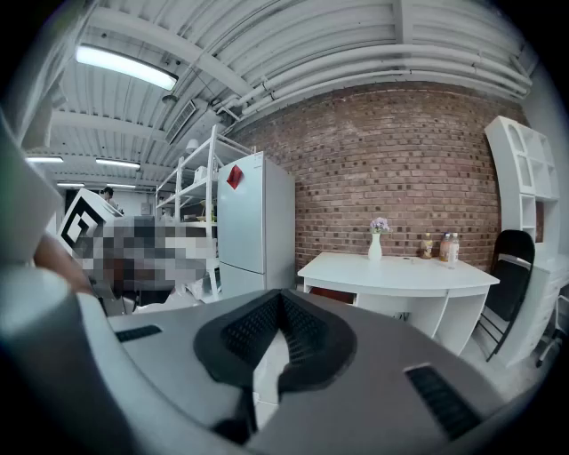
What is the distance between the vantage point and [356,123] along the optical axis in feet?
3.424

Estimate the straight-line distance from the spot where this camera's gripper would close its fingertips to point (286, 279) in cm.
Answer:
120.3

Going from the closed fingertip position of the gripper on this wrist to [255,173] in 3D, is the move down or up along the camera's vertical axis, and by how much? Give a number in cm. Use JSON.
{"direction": "up", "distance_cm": 40.8}

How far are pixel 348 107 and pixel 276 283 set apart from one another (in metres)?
1.884

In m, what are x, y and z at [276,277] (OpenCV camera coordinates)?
(-0.052, 0.438, 1.055)

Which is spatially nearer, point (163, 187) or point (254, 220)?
point (254, 220)

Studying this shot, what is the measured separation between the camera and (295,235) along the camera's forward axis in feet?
4.704

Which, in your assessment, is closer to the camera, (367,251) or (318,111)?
(367,251)

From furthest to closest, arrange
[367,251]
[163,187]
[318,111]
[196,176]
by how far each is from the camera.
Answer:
[163,187]
[196,176]
[318,111]
[367,251]

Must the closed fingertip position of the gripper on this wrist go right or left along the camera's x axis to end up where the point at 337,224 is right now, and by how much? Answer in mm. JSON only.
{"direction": "right", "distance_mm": 514}

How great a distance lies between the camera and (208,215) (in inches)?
44.17

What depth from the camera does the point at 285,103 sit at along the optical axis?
1438 mm

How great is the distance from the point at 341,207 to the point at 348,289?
75.8 cm

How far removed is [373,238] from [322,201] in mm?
587

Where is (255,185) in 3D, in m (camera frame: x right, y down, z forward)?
(-0.190, -0.271, 0.891)

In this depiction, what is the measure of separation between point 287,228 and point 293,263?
0.401 metres

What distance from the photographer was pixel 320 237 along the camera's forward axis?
1.288 metres

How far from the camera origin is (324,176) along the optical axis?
1.255 m

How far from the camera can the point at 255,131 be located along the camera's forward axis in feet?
5.692

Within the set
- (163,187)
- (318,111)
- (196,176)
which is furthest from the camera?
(163,187)

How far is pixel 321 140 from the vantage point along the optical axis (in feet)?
4.094

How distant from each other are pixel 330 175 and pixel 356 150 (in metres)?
0.348

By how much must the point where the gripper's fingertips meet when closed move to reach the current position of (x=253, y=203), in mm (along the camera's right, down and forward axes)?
(-195, -201, 794)

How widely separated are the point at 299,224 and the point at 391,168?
103.2 cm

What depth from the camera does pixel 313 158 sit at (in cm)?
130.2

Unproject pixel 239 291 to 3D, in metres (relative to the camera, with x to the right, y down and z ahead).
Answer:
(-0.360, 0.551, 1.011)

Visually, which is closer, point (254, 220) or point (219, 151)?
point (254, 220)
